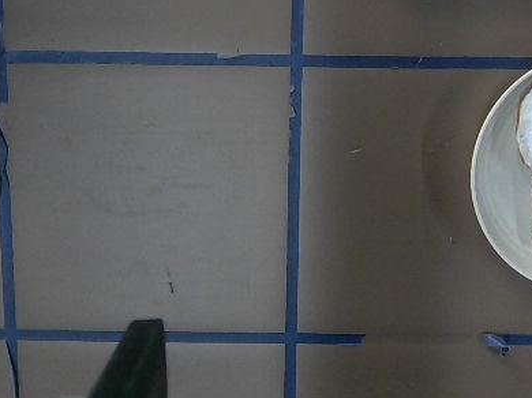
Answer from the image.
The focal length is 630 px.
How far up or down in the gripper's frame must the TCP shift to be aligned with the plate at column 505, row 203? down 6 centimeters
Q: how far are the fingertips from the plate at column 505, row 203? 40 centimeters
